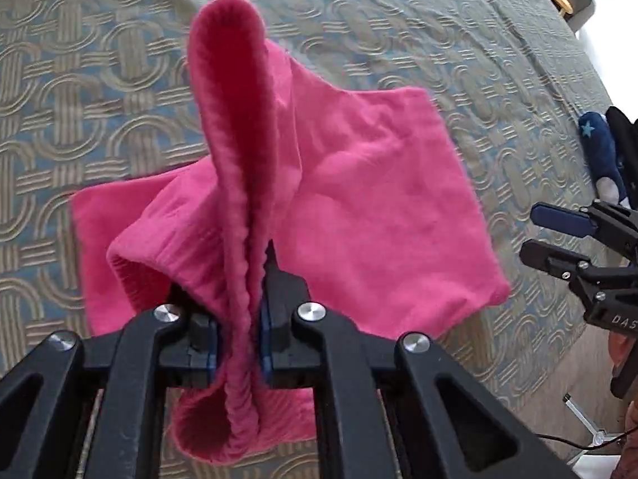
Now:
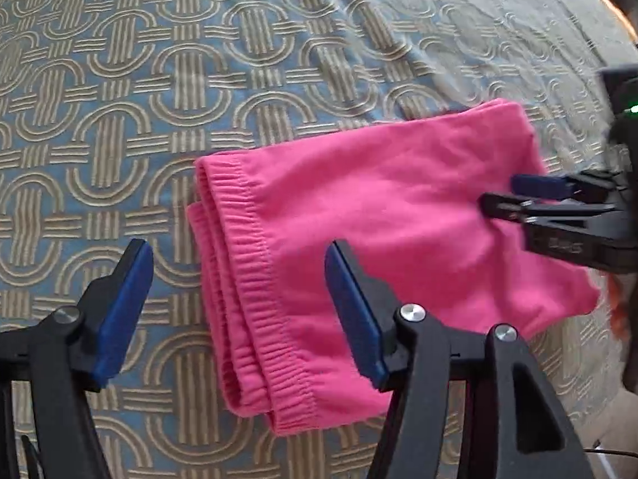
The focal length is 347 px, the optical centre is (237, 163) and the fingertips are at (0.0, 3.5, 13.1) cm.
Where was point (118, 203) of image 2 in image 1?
[15, 237]
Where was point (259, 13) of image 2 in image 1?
[136, 34]
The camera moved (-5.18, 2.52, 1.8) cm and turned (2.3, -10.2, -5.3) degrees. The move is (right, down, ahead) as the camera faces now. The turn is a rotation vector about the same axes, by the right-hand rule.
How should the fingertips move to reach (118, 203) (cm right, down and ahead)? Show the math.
Same point in image 1: (15, 237)
Lens distortion: too large to triangulate
Depth ≈ 22.9 cm
Right of the camera ≈ -8.2 cm
Down from the camera ≈ 2.7 cm
Offset = (right, down, depth) - fingertips = (-8.2, 2.7, 22.9) - (0.0, 3.5, 13.1) = (-8.2, -0.8, 9.8) cm
Would closing now pinch that exact spot? no
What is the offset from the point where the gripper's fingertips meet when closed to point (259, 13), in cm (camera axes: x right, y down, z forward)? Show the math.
Same point in image 1: (136, 34)
Lens distortion: too large to triangulate
Depth ≈ 31.4 cm
Right of the camera ≈ 2.1 cm
Down from the camera ≈ -14.6 cm
Offset = (right, down, depth) - fingertips = (2.1, -14.6, 31.4) - (0.0, 3.5, 13.1) = (2.1, -18.1, 18.3) cm
Would closing now pinch that exact spot? no
